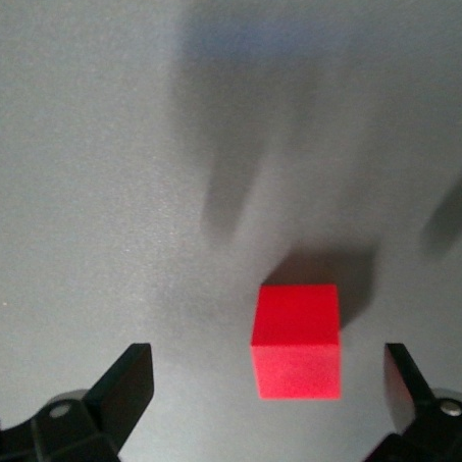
**Grasp planning: width of the red cube at pixel (296, 335), in m?**
About 0.03 m

**Distance of the red cube at pixel (296, 335) from the lens, in m?**
About 0.15 m

